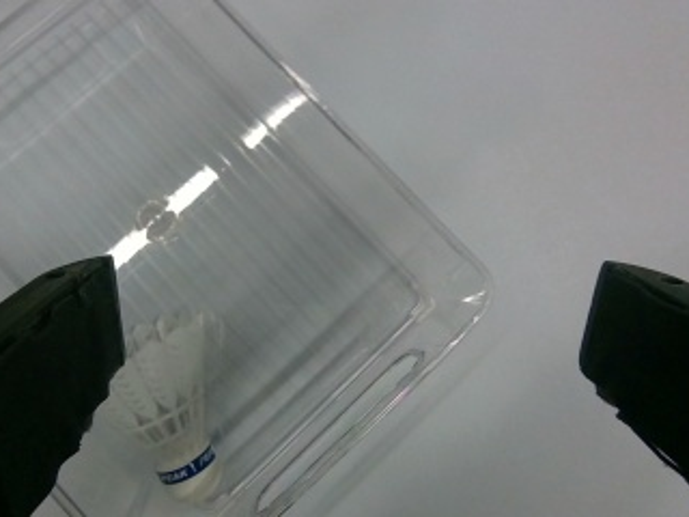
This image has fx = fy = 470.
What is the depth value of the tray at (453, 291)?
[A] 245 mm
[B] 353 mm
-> A
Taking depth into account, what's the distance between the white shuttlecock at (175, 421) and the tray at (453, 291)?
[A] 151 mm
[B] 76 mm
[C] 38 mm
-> A
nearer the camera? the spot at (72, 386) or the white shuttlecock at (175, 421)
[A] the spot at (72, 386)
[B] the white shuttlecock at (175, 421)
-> A
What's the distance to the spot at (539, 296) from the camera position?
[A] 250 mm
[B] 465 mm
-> A
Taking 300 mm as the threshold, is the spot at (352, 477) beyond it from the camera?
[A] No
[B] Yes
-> A
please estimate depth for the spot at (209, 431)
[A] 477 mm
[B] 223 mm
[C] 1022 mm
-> B
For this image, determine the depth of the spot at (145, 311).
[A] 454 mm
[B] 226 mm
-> B
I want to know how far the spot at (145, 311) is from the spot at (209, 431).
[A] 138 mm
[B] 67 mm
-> B
